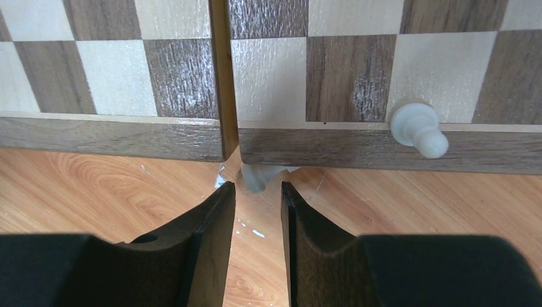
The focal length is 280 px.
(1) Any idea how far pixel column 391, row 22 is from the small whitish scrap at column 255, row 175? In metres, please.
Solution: 0.091
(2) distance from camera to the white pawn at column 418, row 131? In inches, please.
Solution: 3.4
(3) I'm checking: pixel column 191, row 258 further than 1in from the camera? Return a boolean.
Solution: true
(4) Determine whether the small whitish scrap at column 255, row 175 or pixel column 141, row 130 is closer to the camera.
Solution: pixel column 141, row 130
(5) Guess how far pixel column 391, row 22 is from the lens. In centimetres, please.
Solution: 8.9
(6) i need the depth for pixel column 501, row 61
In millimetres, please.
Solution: 89
